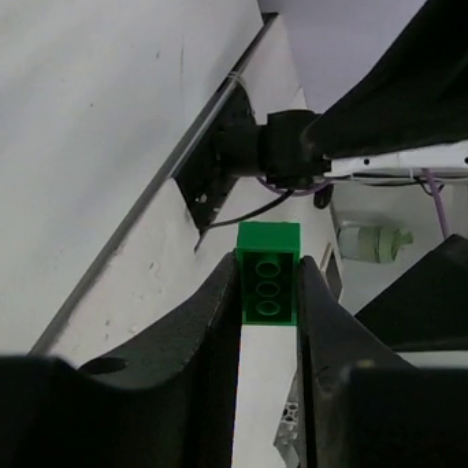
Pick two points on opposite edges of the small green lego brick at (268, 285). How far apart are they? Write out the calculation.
Actual size ≈ 2.8 cm
Endpoints: (268, 222), (268, 325)
Apparent size = 325 - 222 = 103 px
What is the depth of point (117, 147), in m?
0.489
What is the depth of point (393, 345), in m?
0.199
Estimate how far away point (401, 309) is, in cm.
21.1
